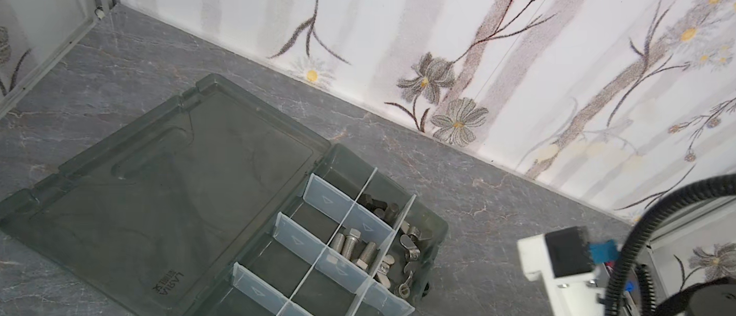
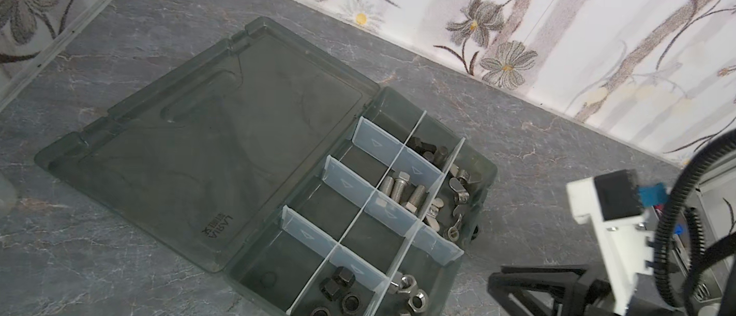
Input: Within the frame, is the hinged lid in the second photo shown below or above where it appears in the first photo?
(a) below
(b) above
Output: b
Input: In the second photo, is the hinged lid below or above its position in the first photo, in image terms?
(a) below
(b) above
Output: b
